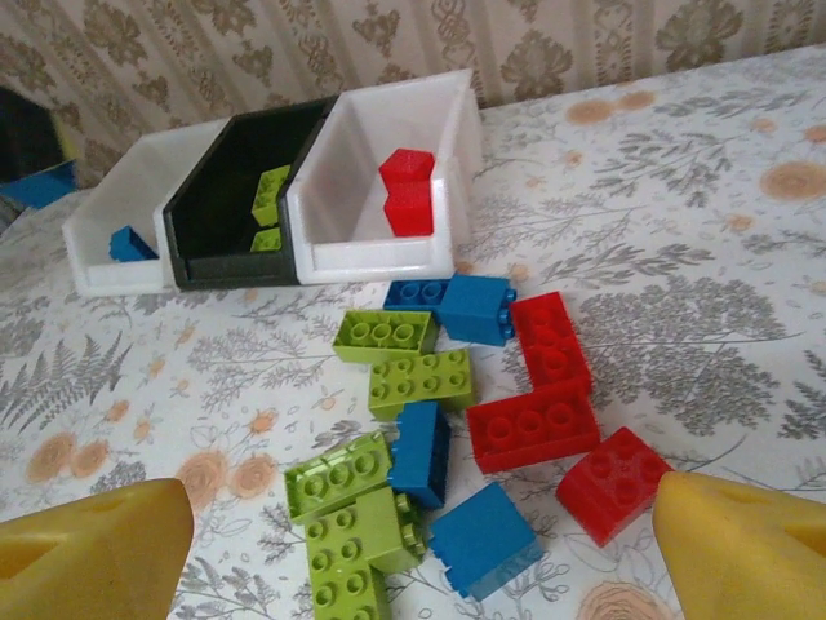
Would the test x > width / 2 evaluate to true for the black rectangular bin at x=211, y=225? No
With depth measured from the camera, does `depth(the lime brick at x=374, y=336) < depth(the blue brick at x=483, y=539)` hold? No
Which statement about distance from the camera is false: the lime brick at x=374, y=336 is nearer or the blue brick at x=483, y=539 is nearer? The lime brick is nearer
